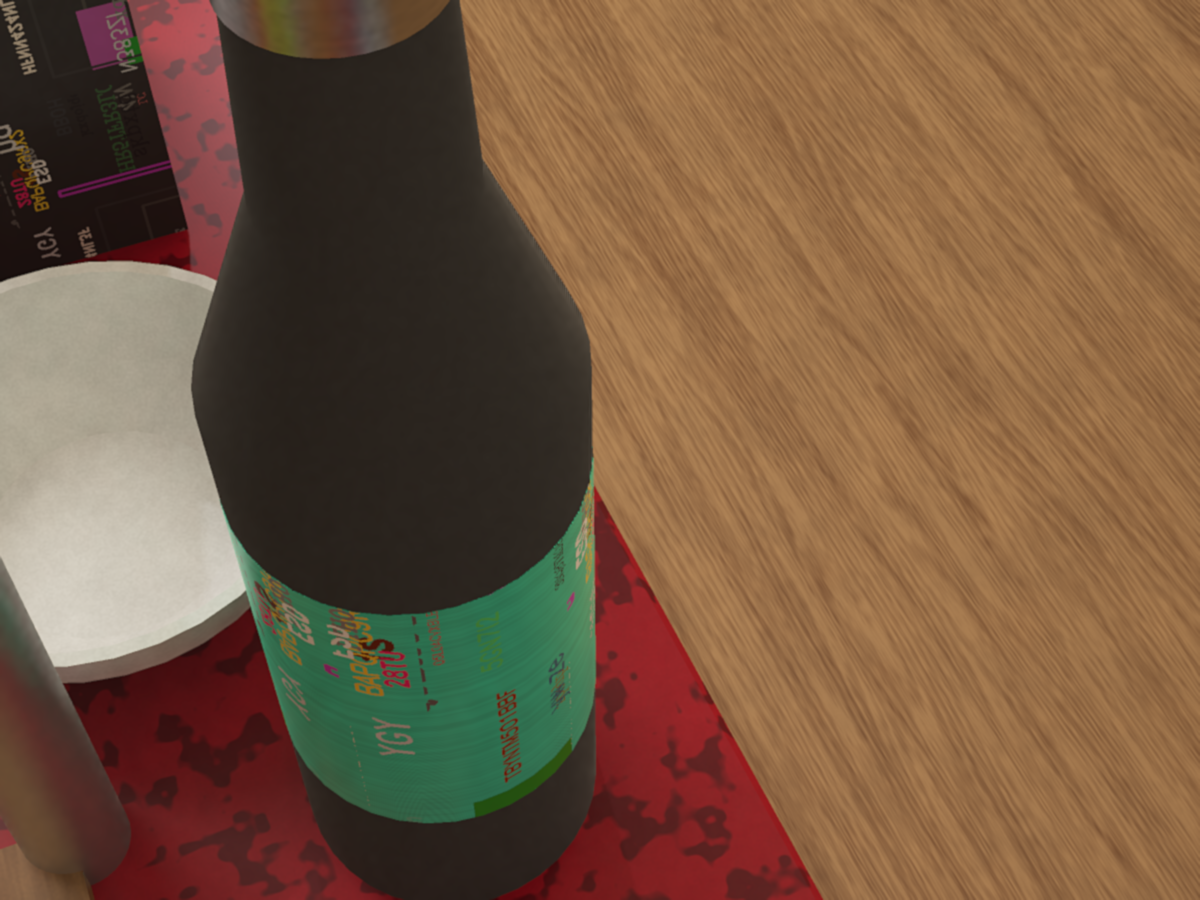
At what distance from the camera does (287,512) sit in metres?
0.272

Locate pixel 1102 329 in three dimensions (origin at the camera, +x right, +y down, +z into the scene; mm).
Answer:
(436, -104, 1663)

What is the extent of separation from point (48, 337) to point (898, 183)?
55.10 inches

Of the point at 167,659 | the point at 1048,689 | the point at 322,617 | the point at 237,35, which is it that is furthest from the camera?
the point at 1048,689

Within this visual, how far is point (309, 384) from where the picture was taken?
0.258 meters

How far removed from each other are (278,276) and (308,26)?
46 millimetres

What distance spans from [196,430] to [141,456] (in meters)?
0.014

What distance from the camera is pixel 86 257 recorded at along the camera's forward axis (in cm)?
48.1

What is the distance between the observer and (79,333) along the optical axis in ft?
1.448

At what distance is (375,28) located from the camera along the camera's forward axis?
21.5cm

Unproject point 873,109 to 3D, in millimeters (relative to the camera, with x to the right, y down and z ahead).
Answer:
(259, -322, 1818)

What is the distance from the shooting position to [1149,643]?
1.485 metres

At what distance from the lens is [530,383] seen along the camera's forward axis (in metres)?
0.270

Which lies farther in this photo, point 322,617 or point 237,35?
point 322,617

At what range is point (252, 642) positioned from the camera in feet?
1.373

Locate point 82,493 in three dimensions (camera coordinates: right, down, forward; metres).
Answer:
(-0.118, 0.010, 0.436)

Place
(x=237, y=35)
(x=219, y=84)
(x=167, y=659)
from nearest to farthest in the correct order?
(x=237, y=35), (x=167, y=659), (x=219, y=84)

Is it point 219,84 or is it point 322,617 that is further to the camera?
point 219,84

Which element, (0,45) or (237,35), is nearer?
(237,35)

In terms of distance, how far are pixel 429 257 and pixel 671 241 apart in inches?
58.51

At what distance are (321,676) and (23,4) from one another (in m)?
0.186

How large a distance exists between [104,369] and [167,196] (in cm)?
5.4

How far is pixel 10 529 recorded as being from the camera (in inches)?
16.96
